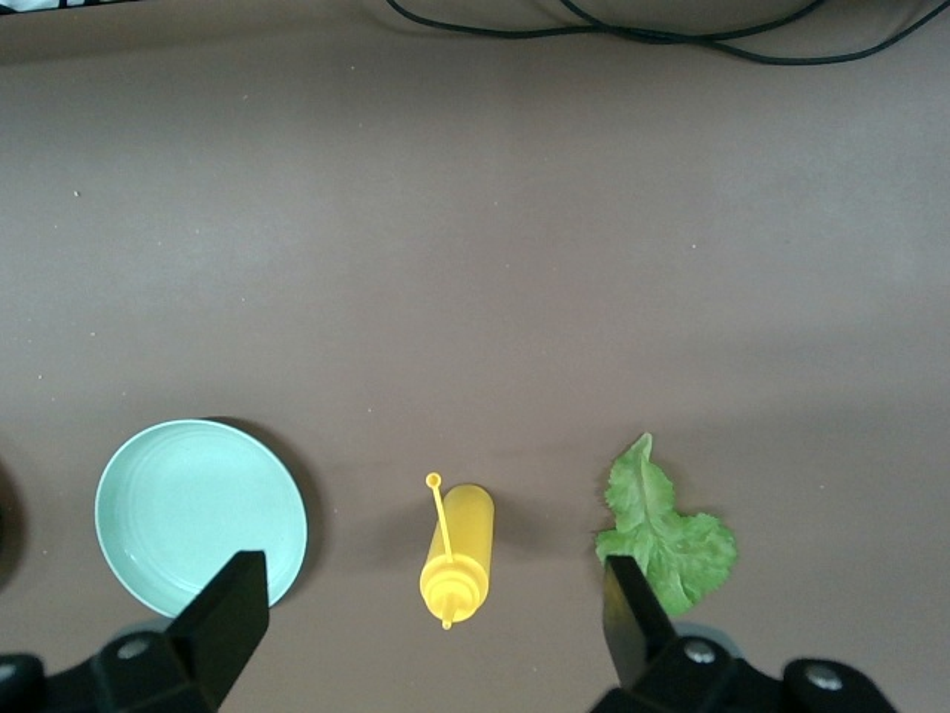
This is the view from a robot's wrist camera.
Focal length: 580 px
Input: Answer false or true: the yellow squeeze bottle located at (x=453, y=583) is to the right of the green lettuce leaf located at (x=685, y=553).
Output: false
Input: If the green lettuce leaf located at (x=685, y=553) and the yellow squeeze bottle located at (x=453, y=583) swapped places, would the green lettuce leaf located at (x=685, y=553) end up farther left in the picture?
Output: yes
